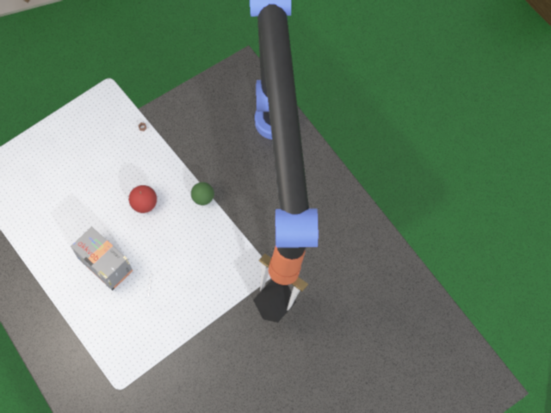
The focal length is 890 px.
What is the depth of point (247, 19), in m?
3.406
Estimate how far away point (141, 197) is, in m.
2.101
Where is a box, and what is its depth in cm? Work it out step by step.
Position in the image: (102, 258)
Edges: (79, 237), (124, 279)
Apparent span = sqrt((124 - 79)^2 + (279 - 237)^2) = 62 px
Physical span: about 14.0 cm
Depth = focal length * physical span / apparent span = 890 * 14.0 / 62 = 201.0 cm
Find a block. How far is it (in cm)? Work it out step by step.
Position in the image: (274, 301)
Edges: (261, 290), (287, 312)
Apparent span = sqrt((287 - 261)^2 + (312 - 290)^2) = 34 px
Physical span: about 7.4 cm
Depth = focal length * physical span / apparent span = 890 * 7.4 / 34 = 193.7 cm
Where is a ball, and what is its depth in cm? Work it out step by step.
Position in the image: (202, 194)
Edges: (194, 185), (210, 201)
Apparent span = sqrt((210 - 194)^2 + (201 - 185)^2) = 23 px
Physical span: about 5.5 cm
Depth = focal length * physical span / apparent span = 890 * 5.5 / 23 = 212.8 cm
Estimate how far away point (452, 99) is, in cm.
324.8
